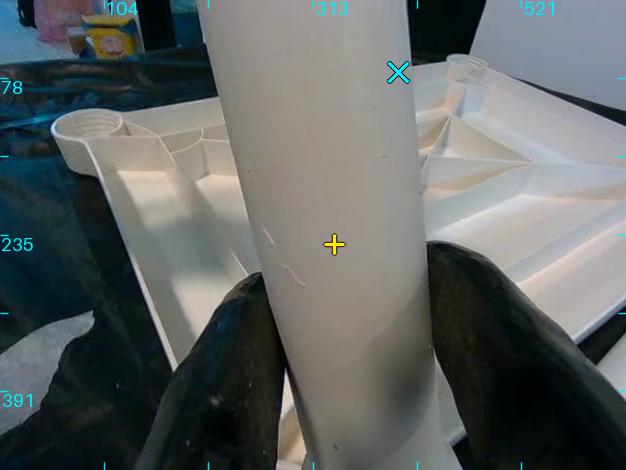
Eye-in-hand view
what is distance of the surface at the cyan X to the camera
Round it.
7cm
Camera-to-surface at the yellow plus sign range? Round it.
7cm
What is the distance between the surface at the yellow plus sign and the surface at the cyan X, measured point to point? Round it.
3cm
